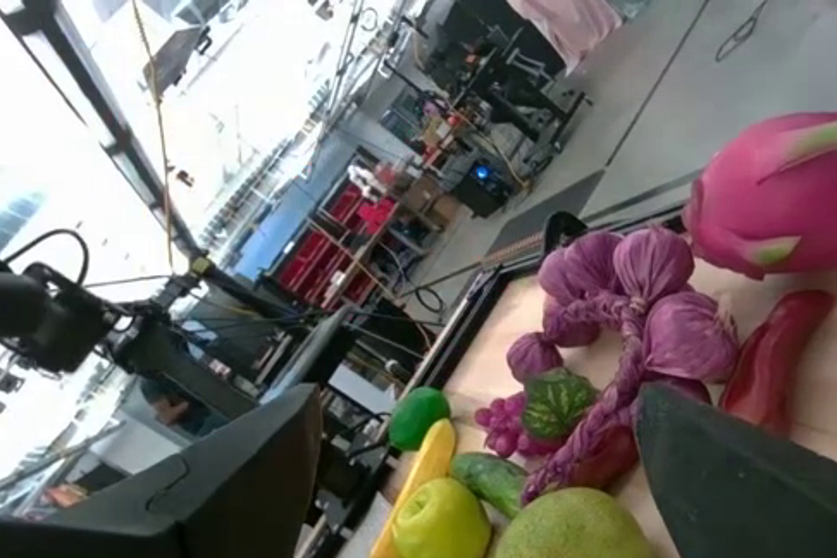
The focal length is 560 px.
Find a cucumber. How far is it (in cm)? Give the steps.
Location: (484, 472)
Edge pixels: (477, 496), (504, 458)
Span in the image = sqrt((504 - 477)**2 + (496 - 458)**2) = 47 px
True span ~ 3.6 cm
Depth = focal length * true span / span in the image = 560 * 3.6 / 47 = 42.9 cm
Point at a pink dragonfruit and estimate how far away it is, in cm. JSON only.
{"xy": [832, 181], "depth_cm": 25.2}
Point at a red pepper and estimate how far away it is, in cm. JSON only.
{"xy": [756, 393], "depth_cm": 27.0}
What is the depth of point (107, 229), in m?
3.497
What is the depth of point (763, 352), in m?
0.279
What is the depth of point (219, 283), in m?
1.490
